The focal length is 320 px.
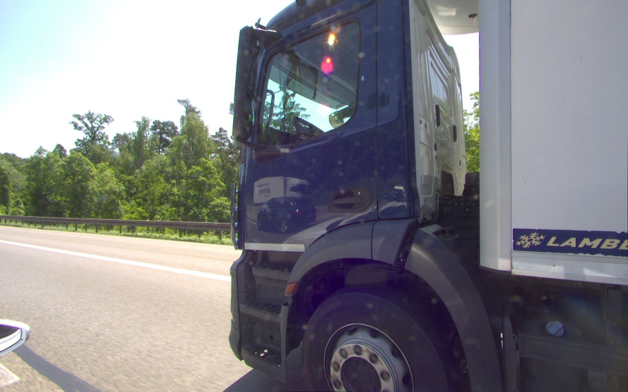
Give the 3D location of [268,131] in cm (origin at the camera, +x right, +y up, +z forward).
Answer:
(-32, 48, 224)

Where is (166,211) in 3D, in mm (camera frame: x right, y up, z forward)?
(-17152, -1014, 37232)

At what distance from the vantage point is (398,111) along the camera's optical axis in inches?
74.7

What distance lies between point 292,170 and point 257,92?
57 cm

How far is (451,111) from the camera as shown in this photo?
2.20 m

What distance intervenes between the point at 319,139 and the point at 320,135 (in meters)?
0.13

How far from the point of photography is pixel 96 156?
53.1 metres

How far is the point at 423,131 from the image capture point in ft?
5.76

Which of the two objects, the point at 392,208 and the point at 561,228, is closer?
the point at 561,228

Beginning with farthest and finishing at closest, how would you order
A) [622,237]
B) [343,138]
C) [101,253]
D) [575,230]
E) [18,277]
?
[101,253] > [18,277] > [343,138] > [575,230] > [622,237]

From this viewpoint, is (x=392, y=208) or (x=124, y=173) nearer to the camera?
(x=392, y=208)

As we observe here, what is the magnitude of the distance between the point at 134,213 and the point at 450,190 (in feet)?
126

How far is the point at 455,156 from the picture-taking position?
7.31 ft

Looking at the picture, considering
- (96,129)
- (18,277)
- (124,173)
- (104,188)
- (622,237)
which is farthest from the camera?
(96,129)

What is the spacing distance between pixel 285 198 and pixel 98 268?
747 cm

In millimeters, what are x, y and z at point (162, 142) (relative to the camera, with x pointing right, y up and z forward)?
(-29766, 11267, 62999)

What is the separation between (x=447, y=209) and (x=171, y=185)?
137ft

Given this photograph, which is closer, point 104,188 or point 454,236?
point 454,236

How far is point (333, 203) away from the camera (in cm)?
205

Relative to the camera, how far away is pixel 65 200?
54.3 metres

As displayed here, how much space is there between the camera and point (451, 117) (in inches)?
84.7

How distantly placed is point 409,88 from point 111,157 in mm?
62496

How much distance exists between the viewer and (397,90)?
1860 mm
